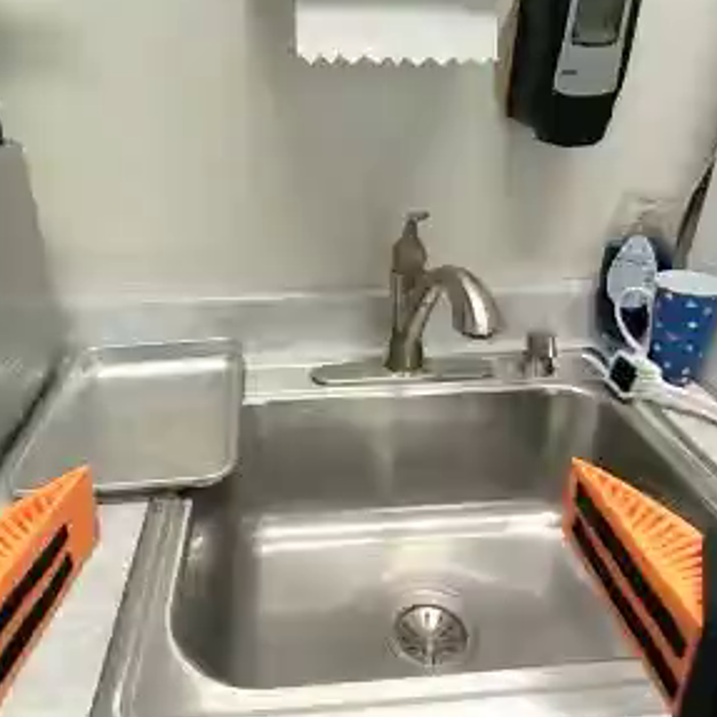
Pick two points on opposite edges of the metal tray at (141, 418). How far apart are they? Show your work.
Physical size ≈ 24.5 cm
Endpoints: (30, 425), (237, 413)
Apparent size = √((237 − 30)² + (425 − 413)²) = 207 px
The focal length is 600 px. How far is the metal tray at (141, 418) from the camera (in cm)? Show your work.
Depth = focal length × physical size ÷ apparent size = 600 × 24.5 ÷ 207 = 71.0 cm
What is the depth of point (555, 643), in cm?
71.0
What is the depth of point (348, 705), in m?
0.433
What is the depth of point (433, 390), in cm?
82.1
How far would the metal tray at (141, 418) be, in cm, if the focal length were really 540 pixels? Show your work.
Depth = focal length × physical size ÷ apparent size = 540 × 24.5 ÷ 207 = 63.9 cm
